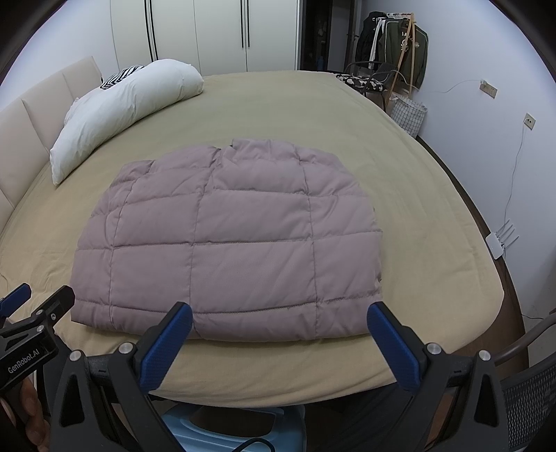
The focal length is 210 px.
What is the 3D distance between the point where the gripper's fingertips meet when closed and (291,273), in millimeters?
95

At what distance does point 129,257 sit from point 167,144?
0.47m

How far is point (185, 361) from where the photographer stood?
216 mm

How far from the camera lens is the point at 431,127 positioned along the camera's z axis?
1476mm

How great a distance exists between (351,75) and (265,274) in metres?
2.24

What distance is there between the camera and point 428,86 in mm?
1303

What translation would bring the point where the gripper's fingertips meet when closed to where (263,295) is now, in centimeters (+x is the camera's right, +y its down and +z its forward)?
(-1.7, 2.2, 8.3)

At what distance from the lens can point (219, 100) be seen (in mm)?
751

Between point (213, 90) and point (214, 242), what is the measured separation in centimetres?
104.9

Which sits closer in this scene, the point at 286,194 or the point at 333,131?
the point at 286,194

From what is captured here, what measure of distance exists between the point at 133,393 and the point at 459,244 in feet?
1.68

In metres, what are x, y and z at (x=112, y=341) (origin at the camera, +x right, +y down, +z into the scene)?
(-0.250, 0.155, 0.215)

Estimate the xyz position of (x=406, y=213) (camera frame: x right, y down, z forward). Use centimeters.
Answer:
(25.4, -5.0, 36.7)

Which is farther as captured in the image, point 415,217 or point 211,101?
point 211,101

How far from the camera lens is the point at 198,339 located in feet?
0.77

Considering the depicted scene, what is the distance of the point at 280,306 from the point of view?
8.36 inches

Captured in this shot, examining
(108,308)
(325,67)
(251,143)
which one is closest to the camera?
(108,308)

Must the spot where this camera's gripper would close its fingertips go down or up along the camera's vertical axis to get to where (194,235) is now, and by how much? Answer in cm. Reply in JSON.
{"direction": "up", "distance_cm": 4.0}

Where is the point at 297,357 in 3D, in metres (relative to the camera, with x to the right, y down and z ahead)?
(0.022, 0.143, 0.227)

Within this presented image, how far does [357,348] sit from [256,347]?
127 millimetres

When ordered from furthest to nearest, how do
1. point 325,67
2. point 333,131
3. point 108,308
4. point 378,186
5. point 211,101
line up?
point 325,67 > point 211,101 > point 333,131 > point 378,186 > point 108,308

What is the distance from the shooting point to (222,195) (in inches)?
9.97

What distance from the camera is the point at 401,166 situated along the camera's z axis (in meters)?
0.47

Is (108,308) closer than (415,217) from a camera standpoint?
Yes

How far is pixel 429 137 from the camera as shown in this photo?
5.051 ft

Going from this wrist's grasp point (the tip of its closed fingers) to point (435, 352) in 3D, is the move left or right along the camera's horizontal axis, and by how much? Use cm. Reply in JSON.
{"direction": "right", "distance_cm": 5.9}

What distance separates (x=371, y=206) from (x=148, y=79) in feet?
3.35
